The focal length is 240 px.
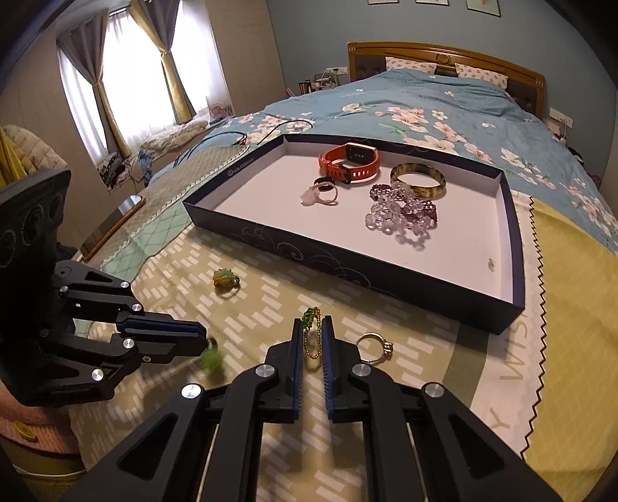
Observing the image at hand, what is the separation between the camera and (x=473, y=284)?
13.8 centimetres

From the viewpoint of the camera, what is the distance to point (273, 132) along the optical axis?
0.76 metres

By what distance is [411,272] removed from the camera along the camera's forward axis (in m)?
0.12

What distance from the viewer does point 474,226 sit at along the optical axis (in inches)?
6.84

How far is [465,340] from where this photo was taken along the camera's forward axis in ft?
0.38

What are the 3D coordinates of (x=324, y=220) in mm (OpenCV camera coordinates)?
(12, -41, 205)

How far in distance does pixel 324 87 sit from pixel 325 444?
8.746 feet

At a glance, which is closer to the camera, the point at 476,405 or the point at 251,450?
the point at 251,450

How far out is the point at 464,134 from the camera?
0.54 metres

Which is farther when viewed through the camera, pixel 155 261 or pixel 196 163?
pixel 196 163

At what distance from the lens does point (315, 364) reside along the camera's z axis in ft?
0.41

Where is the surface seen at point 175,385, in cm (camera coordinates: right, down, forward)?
(-8.8, 7.7, 12.4)

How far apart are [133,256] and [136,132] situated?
2.37 metres

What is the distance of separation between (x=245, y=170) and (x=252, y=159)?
0.74 inches

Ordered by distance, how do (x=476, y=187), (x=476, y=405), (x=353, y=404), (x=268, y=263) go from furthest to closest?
(x=476, y=187)
(x=268, y=263)
(x=476, y=405)
(x=353, y=404)

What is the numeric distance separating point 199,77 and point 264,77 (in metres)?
0.73

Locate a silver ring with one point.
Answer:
[372,347]

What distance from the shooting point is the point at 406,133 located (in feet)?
1.48
